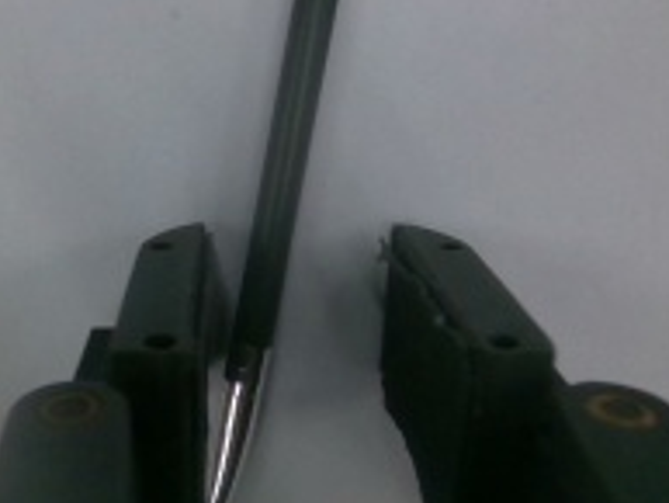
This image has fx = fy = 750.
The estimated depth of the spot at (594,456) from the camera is six centimetres.
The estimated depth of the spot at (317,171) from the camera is eleven centimetres.
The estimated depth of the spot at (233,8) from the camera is ten centimetres.
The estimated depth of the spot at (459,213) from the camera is eleven centimetres.
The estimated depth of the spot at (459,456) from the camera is seven centimetres.
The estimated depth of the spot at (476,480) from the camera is seven centimetres.
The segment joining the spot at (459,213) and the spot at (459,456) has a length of four centimetres.
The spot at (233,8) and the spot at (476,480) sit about seven centimetres from each other.
